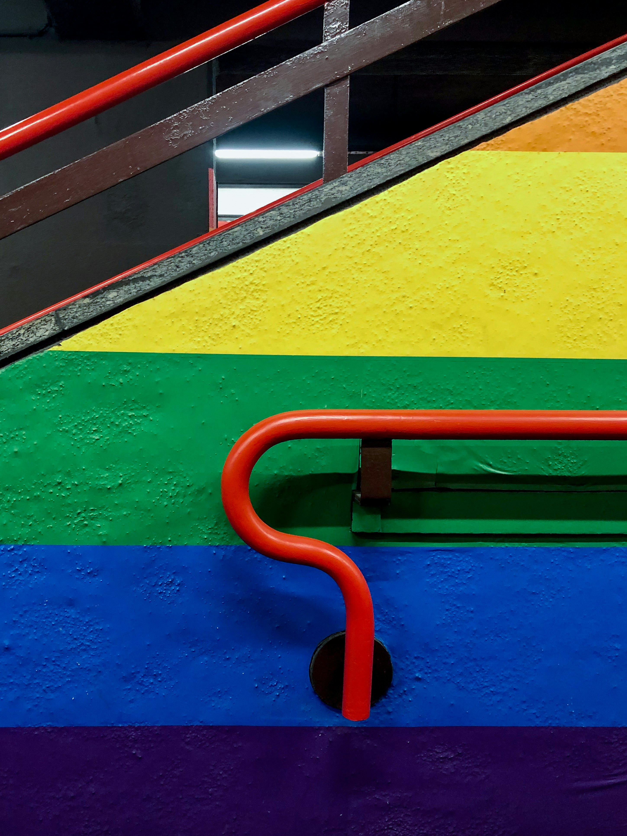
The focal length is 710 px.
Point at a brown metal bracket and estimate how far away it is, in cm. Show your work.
Location: (374, 472)
Edge pixels: (372, 504), (378, 438)
Apparent size = sqrt((378 - 372)**2 + (504 - 438)**2) = 66 px
Real size ~ 8.9 cm
Depth = focal length * real size / apparent size = 710 * 8.9 / 66 = 95.7 cm
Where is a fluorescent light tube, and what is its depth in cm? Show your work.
Location: (264, 154)
Edge pixels: (216, 153), (319, 155)
Apparent size = sqrt((319 - 216)**2 + (155 - 153)**2) = 103 px
Real size ~ 58.5 cm
Depth = focal length * real size / apparent size = 710 * 58.5 / 103 = 403.3 cm
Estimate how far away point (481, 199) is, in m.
0.982
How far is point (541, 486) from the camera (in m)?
0.995
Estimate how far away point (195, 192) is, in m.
2.443
